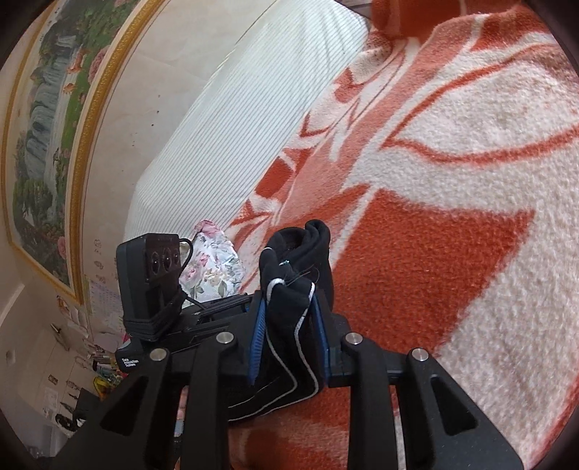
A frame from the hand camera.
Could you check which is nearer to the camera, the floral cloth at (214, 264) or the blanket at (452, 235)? the blanket
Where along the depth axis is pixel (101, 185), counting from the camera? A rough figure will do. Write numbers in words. seventy-four centimetres
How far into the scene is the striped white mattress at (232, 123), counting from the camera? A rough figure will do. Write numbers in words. fifty-three centimetres
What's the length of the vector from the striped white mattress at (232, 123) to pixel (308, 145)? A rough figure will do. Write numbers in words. twenty-one centimetres
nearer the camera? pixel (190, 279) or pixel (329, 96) pixel (329, 96)
